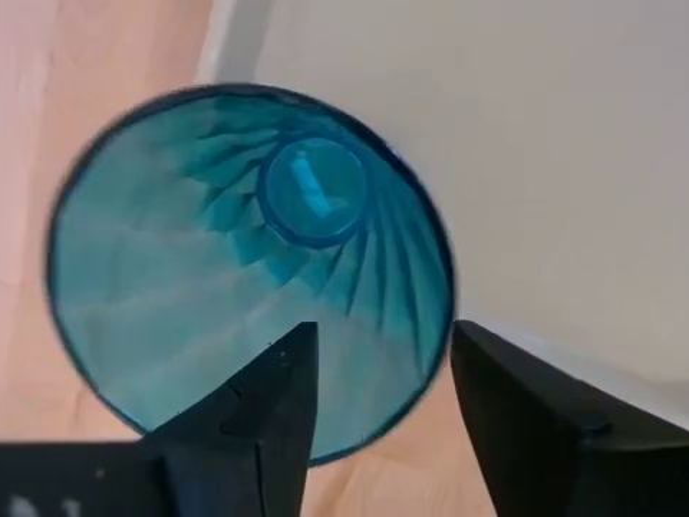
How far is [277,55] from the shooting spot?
228mm

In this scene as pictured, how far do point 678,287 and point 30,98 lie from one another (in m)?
0.360

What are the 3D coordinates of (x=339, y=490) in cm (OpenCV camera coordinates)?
(-0.3, 15.3, 30.2)

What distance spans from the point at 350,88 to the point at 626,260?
0.174 metres

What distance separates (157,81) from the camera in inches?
9.19

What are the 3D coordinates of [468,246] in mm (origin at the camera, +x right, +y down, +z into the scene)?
(67, -7, 252)

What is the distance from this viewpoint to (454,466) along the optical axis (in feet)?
0.965

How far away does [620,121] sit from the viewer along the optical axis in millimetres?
230

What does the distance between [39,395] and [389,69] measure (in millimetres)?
286

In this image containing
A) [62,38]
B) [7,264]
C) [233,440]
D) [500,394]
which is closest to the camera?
[233,440]

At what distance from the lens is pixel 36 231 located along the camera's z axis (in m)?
0.258

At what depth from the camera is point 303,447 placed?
0.277ft

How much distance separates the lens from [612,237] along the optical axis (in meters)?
0.247

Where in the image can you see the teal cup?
(240, 246)

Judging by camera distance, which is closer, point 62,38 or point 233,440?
point 233,440

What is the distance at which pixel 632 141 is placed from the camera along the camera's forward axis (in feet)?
0.763

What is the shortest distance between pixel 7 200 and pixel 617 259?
0.336m

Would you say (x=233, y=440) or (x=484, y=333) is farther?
(x=484, y=333)
